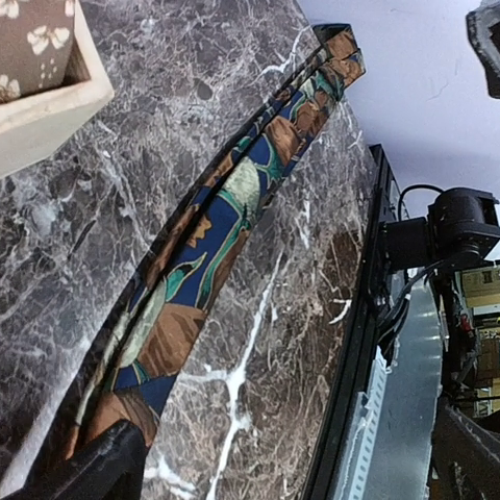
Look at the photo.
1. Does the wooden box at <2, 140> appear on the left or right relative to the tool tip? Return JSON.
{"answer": "left"}
